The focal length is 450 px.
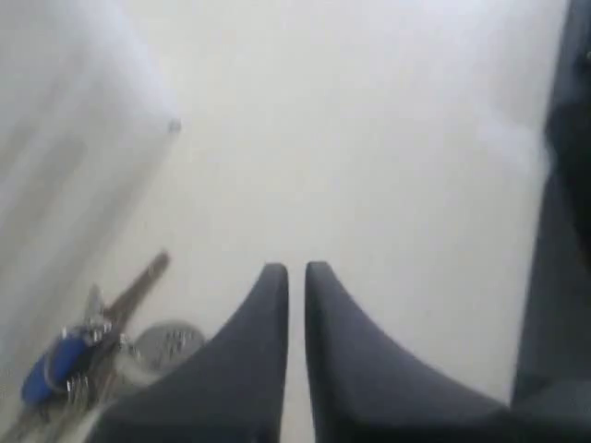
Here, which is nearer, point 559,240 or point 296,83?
point 559,240

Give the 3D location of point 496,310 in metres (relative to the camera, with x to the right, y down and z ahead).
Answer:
(0.091, 0.049, 0.207)

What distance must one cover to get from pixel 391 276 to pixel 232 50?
0.655ft

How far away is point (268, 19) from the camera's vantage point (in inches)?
13.20

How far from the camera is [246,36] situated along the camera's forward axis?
33.0 cm

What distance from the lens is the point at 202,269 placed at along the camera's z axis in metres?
0.25

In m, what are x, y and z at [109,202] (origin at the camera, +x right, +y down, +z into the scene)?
(-0.113, 0.001, 0.279)

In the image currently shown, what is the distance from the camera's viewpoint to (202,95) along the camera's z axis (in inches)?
12.18

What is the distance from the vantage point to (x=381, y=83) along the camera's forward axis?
283 mm

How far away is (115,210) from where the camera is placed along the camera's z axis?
276 mm

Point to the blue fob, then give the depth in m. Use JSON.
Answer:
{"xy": [53, 375], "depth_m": 0.232}

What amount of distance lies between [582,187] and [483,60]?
97 millimetres

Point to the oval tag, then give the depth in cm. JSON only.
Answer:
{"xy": [166, 341], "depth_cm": 23.0}

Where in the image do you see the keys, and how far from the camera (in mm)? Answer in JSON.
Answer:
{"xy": [88, 356], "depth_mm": 232}

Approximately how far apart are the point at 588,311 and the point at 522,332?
0.099 feet

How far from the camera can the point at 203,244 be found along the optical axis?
0.25 meters

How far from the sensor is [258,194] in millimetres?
263

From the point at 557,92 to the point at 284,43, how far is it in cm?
17.2

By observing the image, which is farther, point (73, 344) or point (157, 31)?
point (157, 31)
